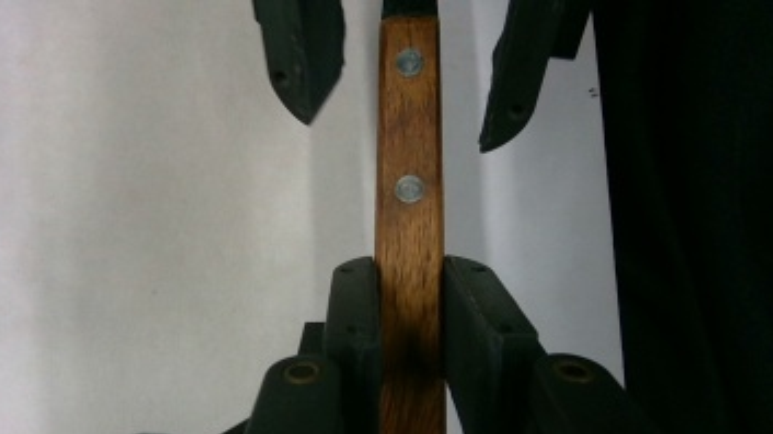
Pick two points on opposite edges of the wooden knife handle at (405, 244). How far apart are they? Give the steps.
Real span ≈ 1.2 cm
Opposite edges: (375, 244), (443, 244)
Span in the image = 443 − 375 = 68 px
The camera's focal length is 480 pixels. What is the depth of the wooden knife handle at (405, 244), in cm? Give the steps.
Depth = focal length × real span ÷ span in the image = 480 × 1.2 ÷ 68 = 8.5 cm
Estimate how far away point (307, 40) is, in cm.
9.2
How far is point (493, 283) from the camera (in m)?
0.082
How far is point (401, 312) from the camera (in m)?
0.086
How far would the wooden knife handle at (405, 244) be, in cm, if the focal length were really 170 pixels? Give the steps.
Depth = focal length × real span ÷ span in the image = 170 × 1.2 ÷ 68 = 3.0 cm
